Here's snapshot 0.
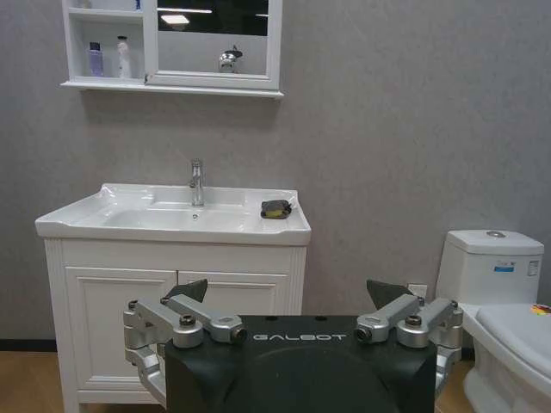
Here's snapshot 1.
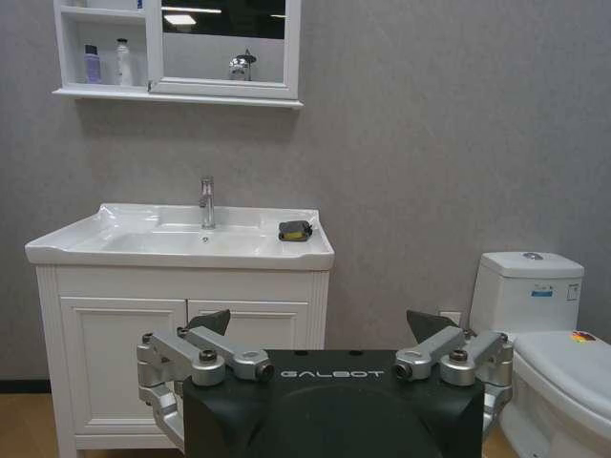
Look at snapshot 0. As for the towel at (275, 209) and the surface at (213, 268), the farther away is the towel at (275, 209).
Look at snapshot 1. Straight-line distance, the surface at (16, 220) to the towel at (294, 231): 3.5 feet.
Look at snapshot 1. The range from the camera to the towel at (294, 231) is 4.1 feet.
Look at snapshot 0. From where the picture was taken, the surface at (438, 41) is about 4.3 feet away.
